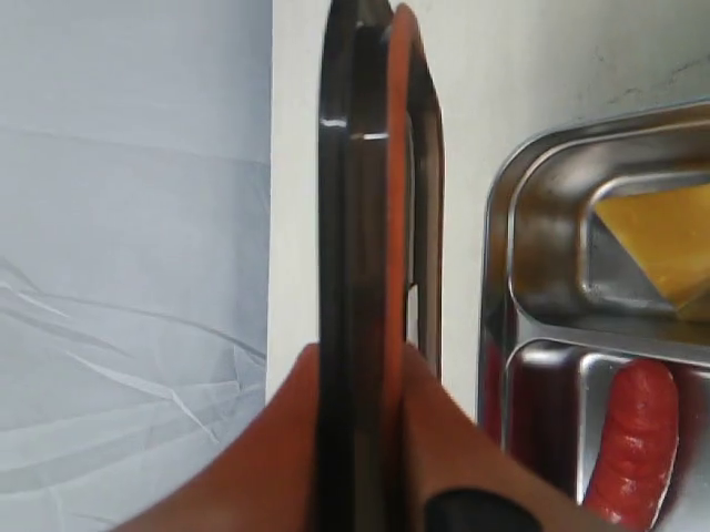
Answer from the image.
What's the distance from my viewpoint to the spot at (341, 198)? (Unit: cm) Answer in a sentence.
That's 8.3 centimetres.
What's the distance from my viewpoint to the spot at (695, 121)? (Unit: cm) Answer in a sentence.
That's 19.8 centimetres.
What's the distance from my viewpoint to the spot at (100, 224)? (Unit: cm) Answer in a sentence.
That's 49.0 centimetres.
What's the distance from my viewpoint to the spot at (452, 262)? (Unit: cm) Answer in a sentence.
That's 35.4 centimetres.
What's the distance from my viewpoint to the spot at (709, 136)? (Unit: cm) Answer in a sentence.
That's 20.9 centimetres.
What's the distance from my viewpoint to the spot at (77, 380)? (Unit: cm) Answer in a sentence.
That's 47.7 centimetres.
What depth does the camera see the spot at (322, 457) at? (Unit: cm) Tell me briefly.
8.7 centimetres or so.
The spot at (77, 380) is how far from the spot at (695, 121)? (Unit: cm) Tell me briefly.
Roughly 48.5 centimetres.
